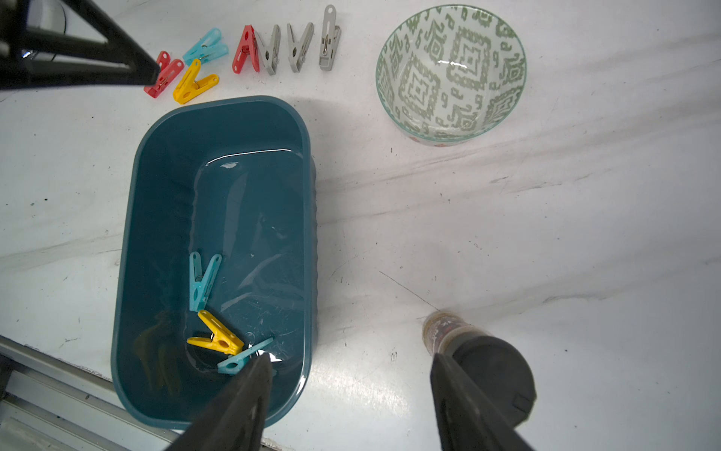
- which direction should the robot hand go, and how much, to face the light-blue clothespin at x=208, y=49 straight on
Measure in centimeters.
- Left by 18.3 centimeters, up by 13.1 centimeters
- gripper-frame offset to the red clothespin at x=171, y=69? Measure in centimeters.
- Left by 23.3 centimeters, up by 11.0 centimeters, forward by 30.6 centimeters
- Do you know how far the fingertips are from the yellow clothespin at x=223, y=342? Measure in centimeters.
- 20.4 centimeters
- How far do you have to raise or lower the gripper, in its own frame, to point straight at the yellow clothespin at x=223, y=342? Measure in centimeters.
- Down by 11.7 centimeters
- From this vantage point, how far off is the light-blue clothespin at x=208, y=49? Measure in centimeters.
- 31.7 centimeters
